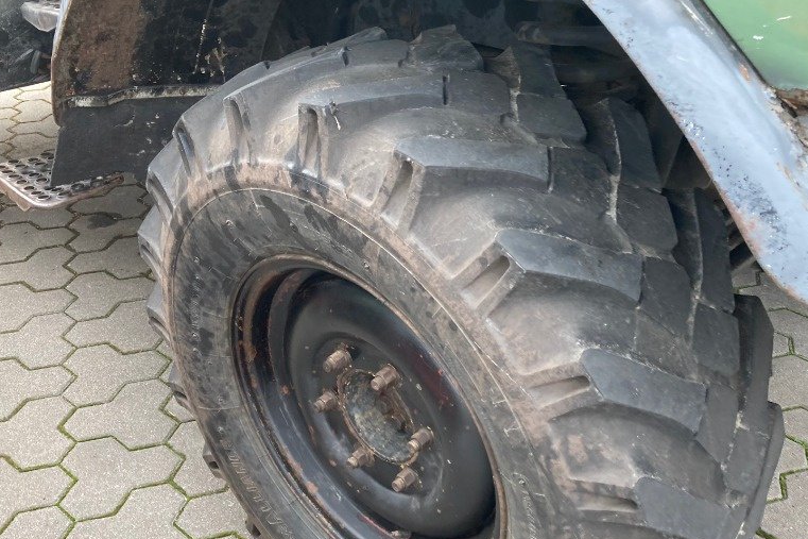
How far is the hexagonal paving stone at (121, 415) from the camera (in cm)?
272.5
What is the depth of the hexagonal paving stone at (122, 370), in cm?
291.4
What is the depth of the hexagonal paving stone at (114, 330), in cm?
308.8
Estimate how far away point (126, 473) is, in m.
2.539
